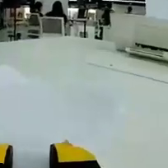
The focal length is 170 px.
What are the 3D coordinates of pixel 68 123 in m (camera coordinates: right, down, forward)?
(-0.015, 0.042, 0.184)

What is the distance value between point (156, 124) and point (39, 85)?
0.188 metres

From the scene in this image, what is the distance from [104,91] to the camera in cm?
28.4

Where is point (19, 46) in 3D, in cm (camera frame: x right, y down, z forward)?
(-24.6, -14.5, 62.6)

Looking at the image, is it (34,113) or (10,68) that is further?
(10,68)

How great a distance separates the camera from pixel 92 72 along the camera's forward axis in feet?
1.247

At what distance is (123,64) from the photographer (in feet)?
1.600

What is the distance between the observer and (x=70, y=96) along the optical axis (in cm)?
24.9

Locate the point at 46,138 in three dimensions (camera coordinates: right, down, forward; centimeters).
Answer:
(-3.2, 5.1, 15.3)

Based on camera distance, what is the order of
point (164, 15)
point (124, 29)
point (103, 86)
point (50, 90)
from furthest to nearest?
1. point (164, 15)
2. point (124, 29)
3. point (103, 86)
4. point (50, 90)

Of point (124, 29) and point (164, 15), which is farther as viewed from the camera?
point (164, 15)

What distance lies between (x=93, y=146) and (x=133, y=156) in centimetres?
3.8

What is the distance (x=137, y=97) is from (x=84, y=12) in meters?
3.537

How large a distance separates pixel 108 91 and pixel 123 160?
0.154 metres

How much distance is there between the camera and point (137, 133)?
0.588 ft

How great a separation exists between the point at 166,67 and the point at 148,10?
1.537ft

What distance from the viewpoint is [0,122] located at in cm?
16.2

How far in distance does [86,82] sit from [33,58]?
0.213 metres

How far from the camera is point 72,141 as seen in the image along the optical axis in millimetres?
156

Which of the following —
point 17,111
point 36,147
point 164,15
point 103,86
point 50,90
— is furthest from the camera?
point 164,15

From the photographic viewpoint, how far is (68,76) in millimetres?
336

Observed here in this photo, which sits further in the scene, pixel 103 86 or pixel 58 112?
pixel 103 86

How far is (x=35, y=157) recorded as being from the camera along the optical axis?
0.128 meters
